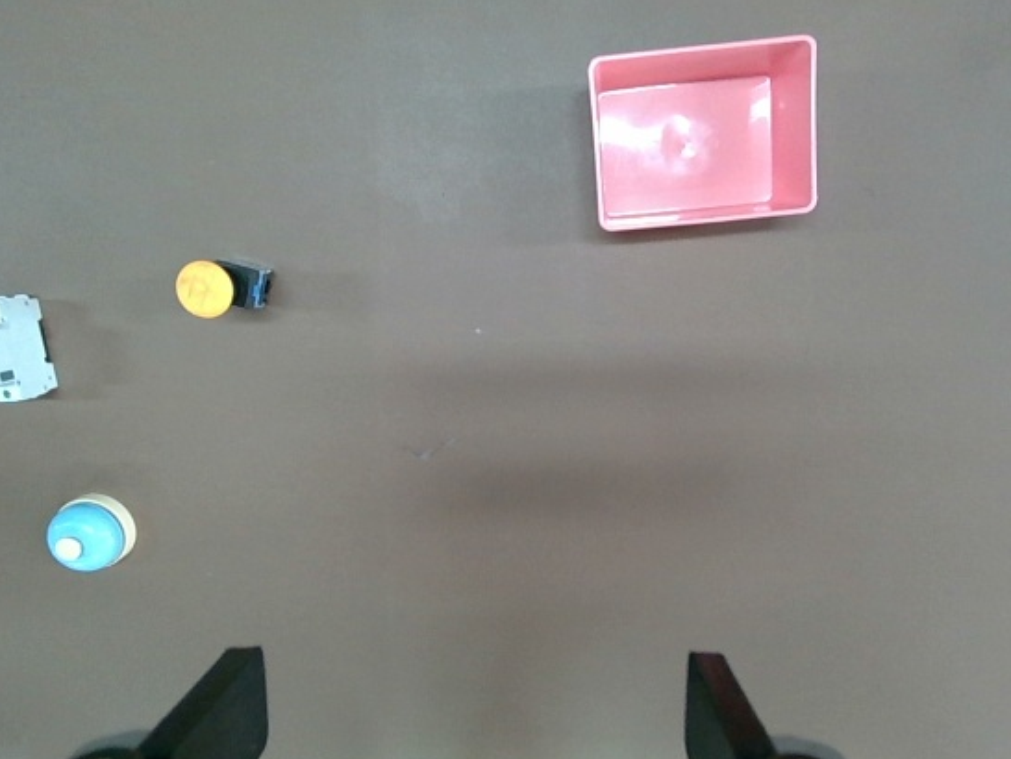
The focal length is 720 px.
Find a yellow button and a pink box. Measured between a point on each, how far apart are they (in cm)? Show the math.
Yellow button: pixel (202, 282), depth: about 48.8 cm
Pink box: pixel (704, 128), depth: about 52.8 cm
Gap in the image plane: about 37.3 cm
Depth gap = 52.8 - 48.8 = 4.0 cm
Total distance = sqrt(gap in the image plane^2 + depth gap^2) = sqrt(37.3^2 + 4.0^2) = 37.5 cm
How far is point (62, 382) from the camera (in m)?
0.59
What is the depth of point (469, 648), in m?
0.64
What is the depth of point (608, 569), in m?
0.61
